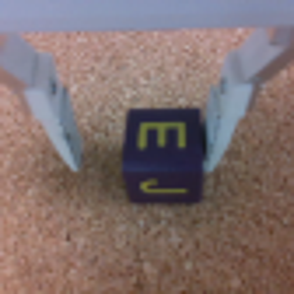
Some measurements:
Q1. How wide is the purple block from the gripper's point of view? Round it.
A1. 4 cm

